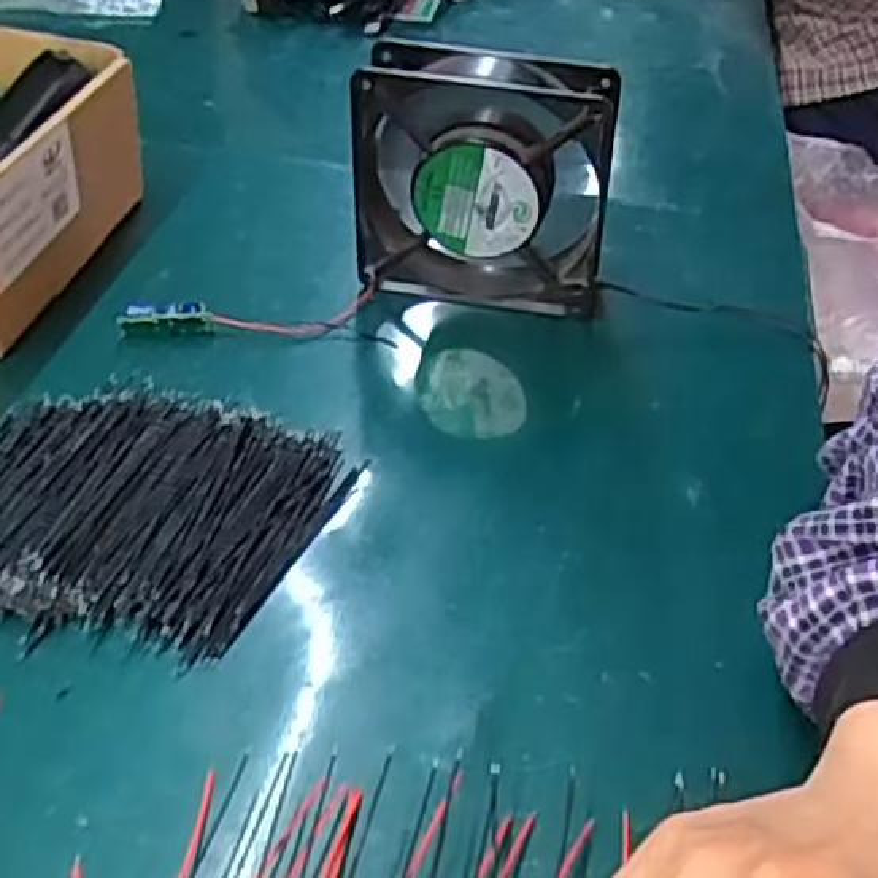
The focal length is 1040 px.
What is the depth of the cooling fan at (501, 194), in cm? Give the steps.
Edges: (485, 48), (485, 306)
Actual size ≈ 12.7 cm
Size in pixels = 306 − 48 = 258 px
Distance = focal length × actual size ÷ size in pixels = 1040 × 12.7 ÷ 258 = 51.2 cm
